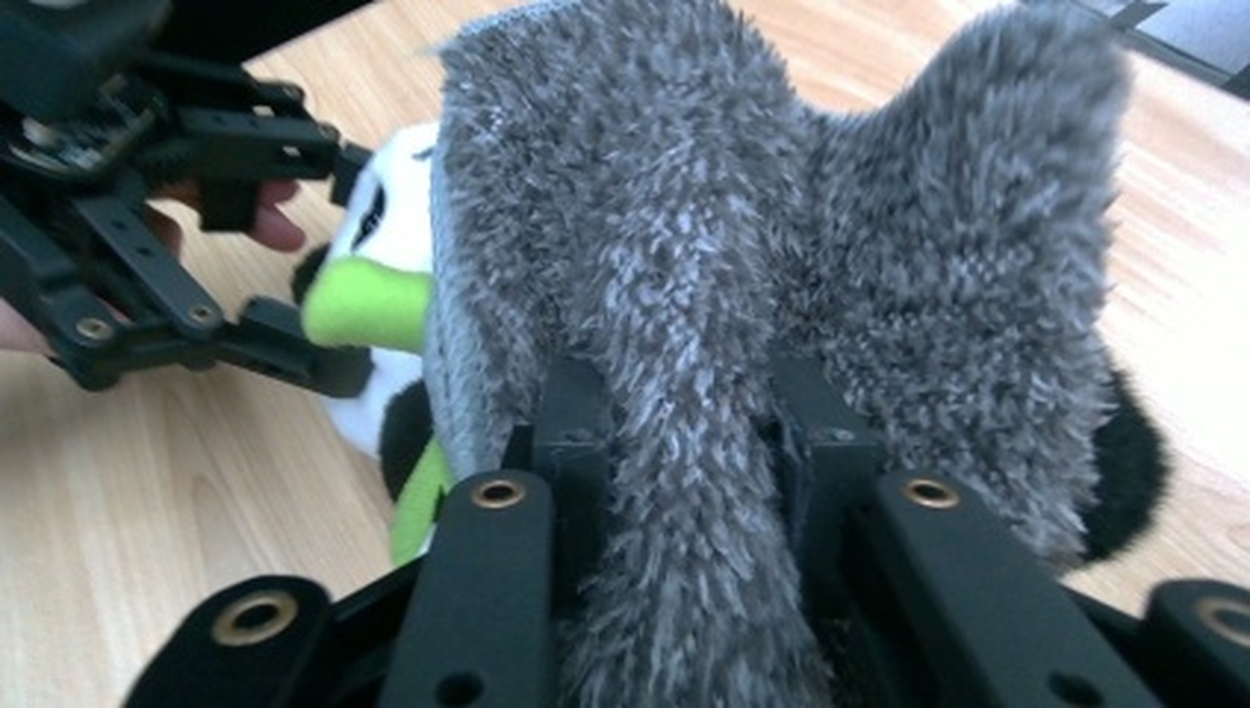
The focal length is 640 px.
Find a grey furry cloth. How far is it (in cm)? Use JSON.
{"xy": [688, 222], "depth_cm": 9.1}
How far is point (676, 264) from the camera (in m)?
0.088
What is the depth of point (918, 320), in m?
0.091
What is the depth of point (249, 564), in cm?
23.2
